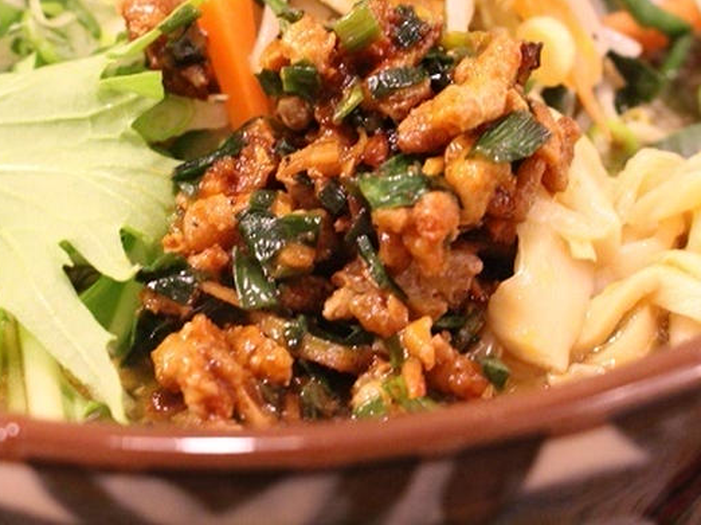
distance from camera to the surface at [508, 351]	31cm
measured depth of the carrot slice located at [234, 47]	33cm
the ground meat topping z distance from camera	30cm
